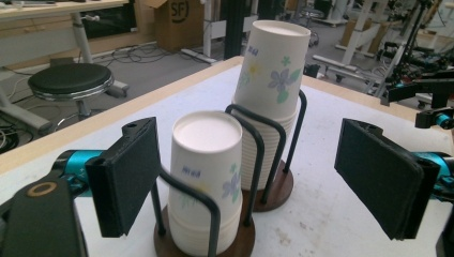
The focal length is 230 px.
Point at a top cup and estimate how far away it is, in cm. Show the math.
Location: (269, 84)
Opposite edges: (261, 115), (285, 22)
Size in the image = sqrt((285 - 261)**2 + (115 - 22)**2) = 96 px
Actual size ~ 8.9 cm
Depth = focal length * actual size / size in the image = 230 * 8.9 / 96 = 21.3 cm
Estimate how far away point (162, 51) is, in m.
2.56
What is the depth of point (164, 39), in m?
2.54
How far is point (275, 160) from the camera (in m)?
0.23
